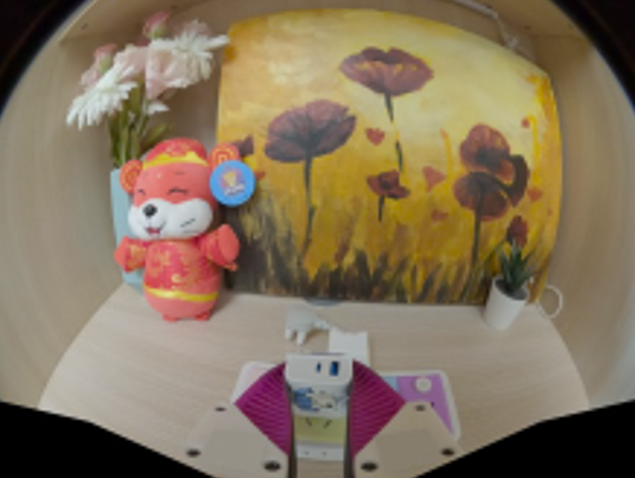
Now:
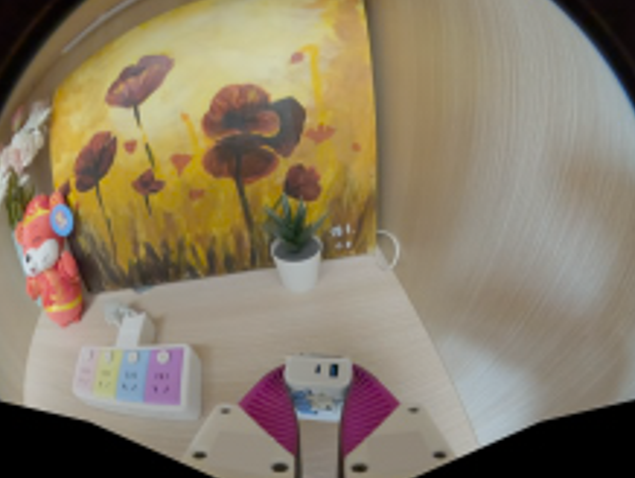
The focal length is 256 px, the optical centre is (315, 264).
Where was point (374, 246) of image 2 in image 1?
[539, 298]
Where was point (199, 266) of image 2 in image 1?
[411, 291]
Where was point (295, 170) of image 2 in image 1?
[516, 220]
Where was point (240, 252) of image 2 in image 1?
[456, 284]
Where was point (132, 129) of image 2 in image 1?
[381, 118]
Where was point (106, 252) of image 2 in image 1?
[289, 246]
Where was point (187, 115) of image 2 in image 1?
[447, 134]
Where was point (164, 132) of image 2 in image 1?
[421, 140]
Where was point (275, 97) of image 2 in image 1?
[513, 151]
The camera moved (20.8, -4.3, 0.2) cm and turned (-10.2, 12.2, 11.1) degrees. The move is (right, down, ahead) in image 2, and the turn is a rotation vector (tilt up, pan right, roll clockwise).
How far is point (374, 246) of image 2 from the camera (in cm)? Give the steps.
In image 1: (539, 298)
Lens distortion: too large to triangulate
Depth ≈ 34.6 cm
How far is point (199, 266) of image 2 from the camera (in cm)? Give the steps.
In image 1: (411, 291)
Lens distortion: too large to triangulate
Depth ≈ 32.1 cm
